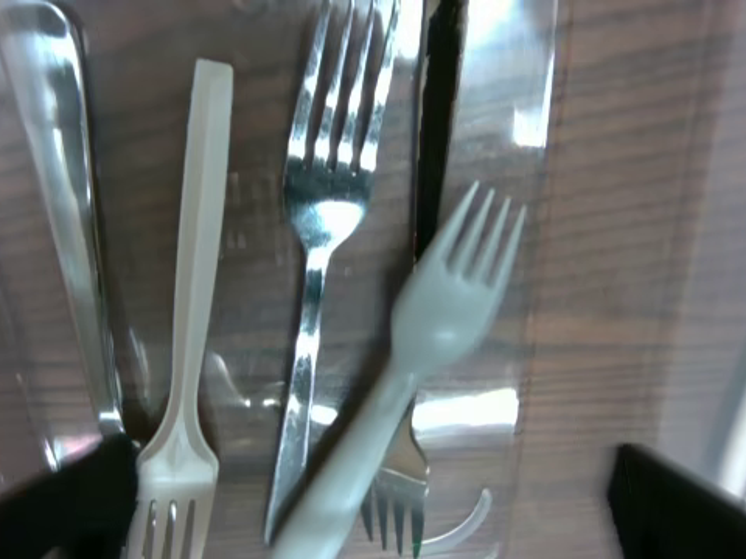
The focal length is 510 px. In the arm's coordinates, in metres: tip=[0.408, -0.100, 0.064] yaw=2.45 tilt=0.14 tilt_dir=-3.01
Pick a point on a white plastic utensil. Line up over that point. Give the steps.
White plastic utensil: at (179, 465)
Going straight down, the gripper lands at: (353, 311)
Gap right in the picture ≈ -0.059 m
Gap up in the picture ≈ -0.051 m
Picture right, in the arm's axes = (cos(yaw), sin(yaw)) = (cos(2.45), sin(2.45)) = (-0.770, 0.638)
Picture up, in the arm's axes = (-sin(yaw), cos(yaw)) = (-0.638, -0.770)
Move = gap right × picture right + gap up × picture up = -0.059 × (-0.770, 0.638) + (-0.051) × (-0.638, -0.770) = (0.078, 0.002) m
Target = tip + move = (0.408, -0.100) + (0.078, 0.002) = (0.486, -0.098) m
Length of the move = √(0.078² + 0.002²) = 0.078 m
Lined up to begin with (within 0.02 m)? 0.078 ≥ 0.02, so no
